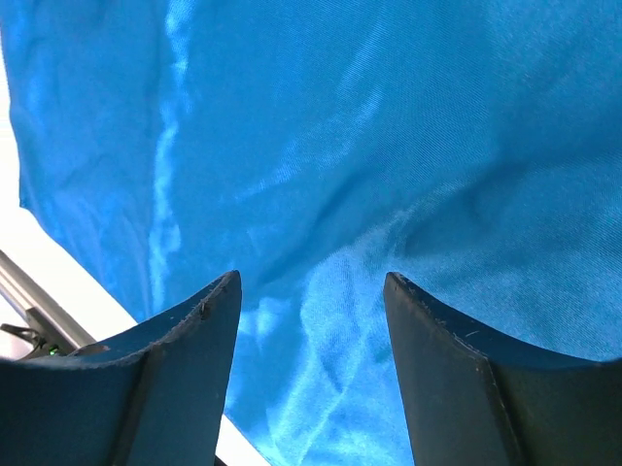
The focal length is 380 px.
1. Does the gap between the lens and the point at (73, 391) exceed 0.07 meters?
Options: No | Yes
No
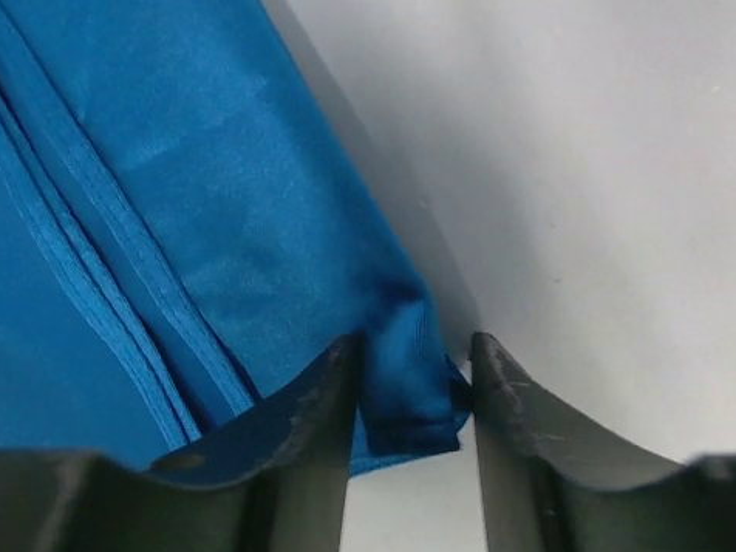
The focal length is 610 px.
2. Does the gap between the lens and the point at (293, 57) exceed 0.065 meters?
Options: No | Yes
Yes
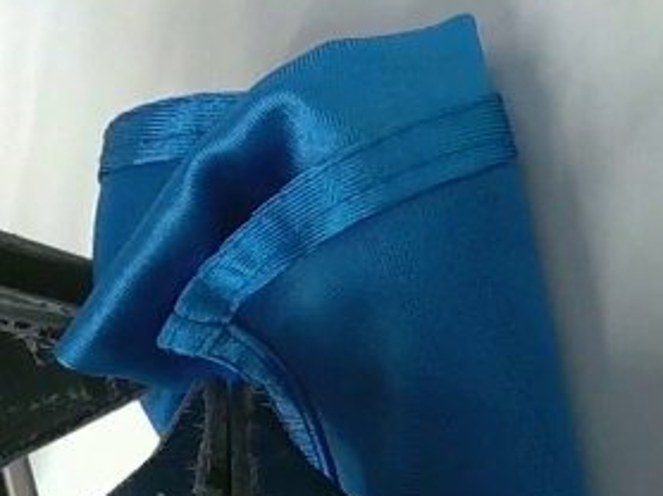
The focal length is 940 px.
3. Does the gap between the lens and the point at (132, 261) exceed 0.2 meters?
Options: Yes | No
No
